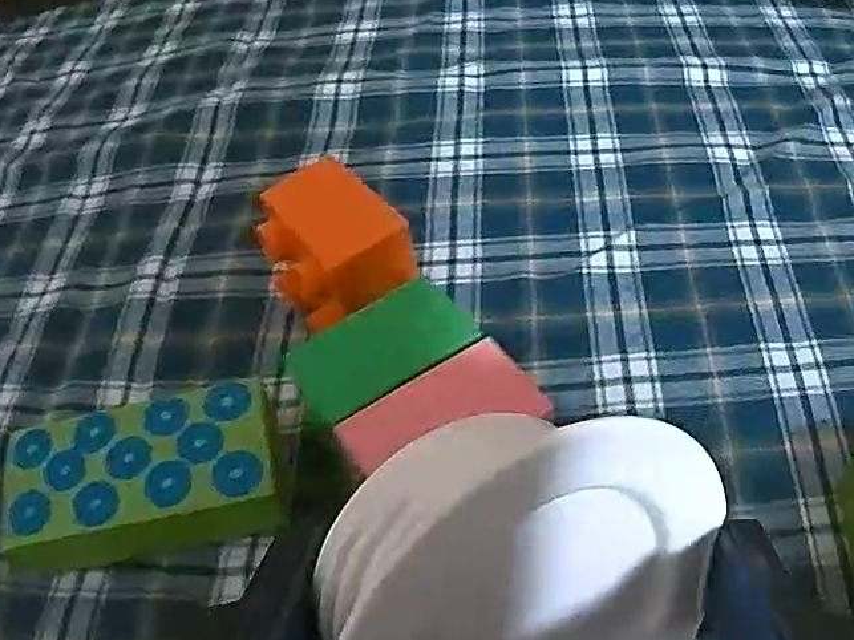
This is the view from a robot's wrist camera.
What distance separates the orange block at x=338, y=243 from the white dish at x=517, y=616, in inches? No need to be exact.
Around 4 inches, point to point.
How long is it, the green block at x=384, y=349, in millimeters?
I'd put the green block at x=384, y=349 at 32 millimeters.
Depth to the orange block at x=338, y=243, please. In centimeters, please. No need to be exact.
About 16 centimeters.
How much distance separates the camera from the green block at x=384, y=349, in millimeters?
That's 145 millimeters.
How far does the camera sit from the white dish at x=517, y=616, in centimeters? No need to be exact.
Looks like 9 centimeters.
